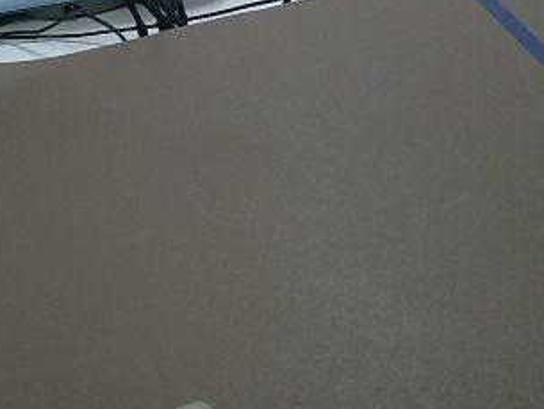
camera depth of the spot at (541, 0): 49.5 cm
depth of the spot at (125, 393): 31.4 cm
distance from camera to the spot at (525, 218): 36.5 cm
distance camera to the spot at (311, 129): 42.4 cm
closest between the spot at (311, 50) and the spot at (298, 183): the spot at (298, 183)
